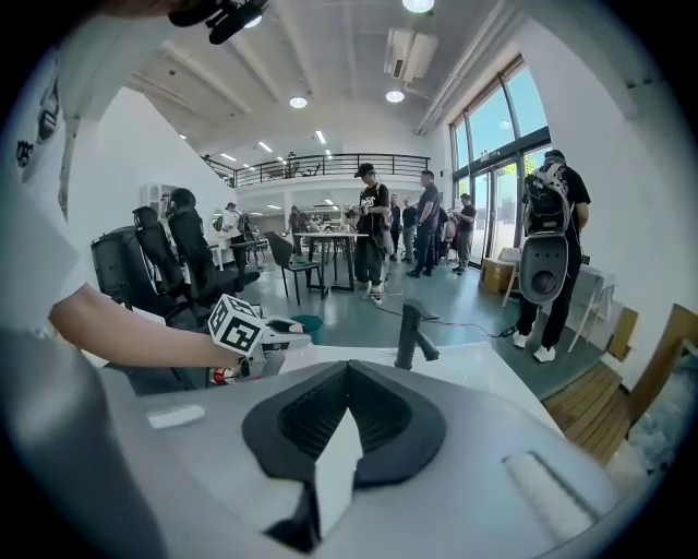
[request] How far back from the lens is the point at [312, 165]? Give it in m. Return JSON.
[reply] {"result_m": 5.14}
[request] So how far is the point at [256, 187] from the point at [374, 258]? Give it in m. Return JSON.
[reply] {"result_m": 5.58}
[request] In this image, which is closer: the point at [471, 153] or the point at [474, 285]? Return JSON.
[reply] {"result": "point at [474, 285]"}
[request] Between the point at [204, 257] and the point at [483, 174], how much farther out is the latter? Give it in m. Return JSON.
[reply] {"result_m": 1.91}
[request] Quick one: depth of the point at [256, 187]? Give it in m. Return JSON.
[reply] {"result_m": 5.00}
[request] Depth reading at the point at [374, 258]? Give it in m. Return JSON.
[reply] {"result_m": 2.10}
